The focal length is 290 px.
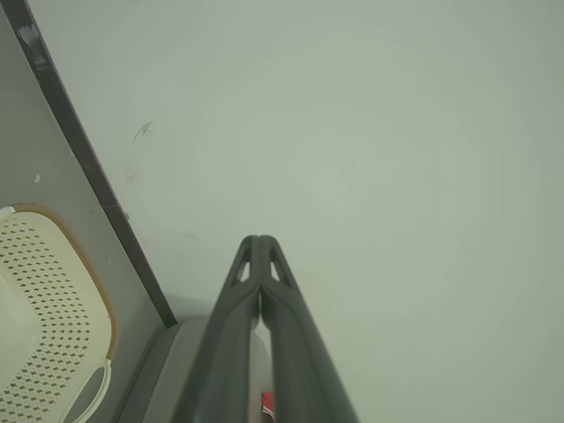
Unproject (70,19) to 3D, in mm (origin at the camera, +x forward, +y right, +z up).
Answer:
(434, -349, 318)

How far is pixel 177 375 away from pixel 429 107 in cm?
73.3

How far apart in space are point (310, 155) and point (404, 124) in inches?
6.52

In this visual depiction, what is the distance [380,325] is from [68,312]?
709 millimetres

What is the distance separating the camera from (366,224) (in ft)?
2.02

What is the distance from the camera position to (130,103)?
1.668 feet

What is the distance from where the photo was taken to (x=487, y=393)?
2.987ft

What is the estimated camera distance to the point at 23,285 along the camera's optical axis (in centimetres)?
42.3

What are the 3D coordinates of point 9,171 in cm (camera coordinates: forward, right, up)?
(42.9, -44.3, 6.5)

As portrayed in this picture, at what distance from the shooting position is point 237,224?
25.34 inches

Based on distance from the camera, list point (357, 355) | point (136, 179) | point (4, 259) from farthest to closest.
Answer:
point (357, 355) → point (136, 179) → point (4, 259)

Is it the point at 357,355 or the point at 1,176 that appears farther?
the point at 357,355

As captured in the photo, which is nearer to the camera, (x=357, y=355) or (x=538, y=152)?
(x=538, y=152)

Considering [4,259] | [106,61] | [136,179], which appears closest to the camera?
[4,259]

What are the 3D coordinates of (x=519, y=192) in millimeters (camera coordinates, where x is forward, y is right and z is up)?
(538, 431, 35)

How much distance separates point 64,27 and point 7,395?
0.58 m

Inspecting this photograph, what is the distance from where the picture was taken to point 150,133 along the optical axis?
53.9 centimetres

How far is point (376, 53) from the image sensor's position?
0.44 metres

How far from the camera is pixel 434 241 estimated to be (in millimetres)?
622

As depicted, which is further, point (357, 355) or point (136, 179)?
point (357, 355)

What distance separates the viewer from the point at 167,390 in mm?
611

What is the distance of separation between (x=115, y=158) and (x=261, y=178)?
0.999 ft

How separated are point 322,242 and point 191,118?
375 mm
